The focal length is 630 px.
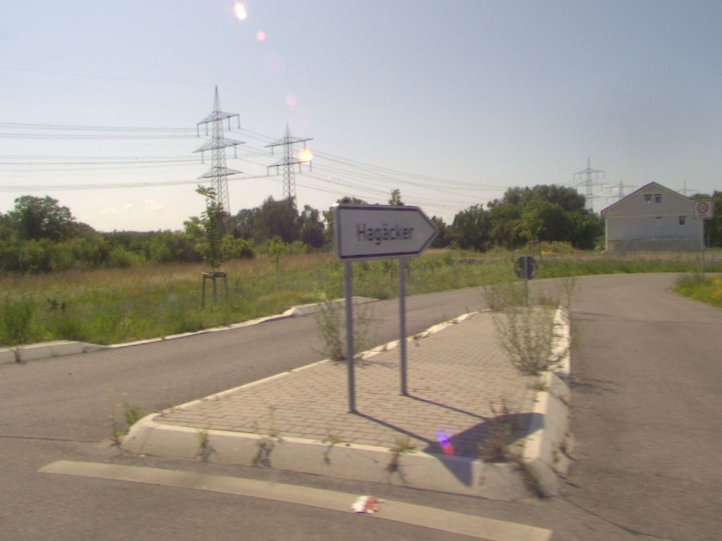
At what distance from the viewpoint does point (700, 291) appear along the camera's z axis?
19639mm

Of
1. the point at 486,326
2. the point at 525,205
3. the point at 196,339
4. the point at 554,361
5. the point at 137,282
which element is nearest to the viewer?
the point at 554,361

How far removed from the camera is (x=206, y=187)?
64.8ft

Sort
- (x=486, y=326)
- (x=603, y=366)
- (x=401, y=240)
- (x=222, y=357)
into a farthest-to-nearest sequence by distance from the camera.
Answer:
(x=486, y=326), (x=222, y=357), (x=603, y=366), (x=401, y=240)

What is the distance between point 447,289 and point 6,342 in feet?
54.5

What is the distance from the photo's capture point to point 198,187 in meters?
19.7

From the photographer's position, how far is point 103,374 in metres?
7.72

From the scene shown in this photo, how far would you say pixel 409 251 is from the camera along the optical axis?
19.0ft

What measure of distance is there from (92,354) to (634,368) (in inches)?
295

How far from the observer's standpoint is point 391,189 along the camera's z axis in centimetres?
3009

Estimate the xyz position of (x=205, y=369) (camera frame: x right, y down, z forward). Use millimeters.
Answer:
(-1989, 1206, 8050)

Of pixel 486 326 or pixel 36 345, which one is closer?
pixel 36 345

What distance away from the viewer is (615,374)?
7.56 metres

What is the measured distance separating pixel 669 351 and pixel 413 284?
624 inches

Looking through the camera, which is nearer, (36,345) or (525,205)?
(36,345)

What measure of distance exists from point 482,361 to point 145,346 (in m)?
5.31

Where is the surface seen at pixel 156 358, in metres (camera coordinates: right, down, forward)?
(-2.85, 1.18, 8.78)

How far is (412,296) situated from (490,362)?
12.0 metres

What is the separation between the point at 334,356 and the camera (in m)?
7.95

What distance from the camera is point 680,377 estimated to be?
7368 mm

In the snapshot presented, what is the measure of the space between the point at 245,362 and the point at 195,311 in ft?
17.4

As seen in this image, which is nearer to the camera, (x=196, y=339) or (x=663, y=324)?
(x=196, y=339)

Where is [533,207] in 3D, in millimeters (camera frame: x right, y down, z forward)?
(11103, -3906, 40197)
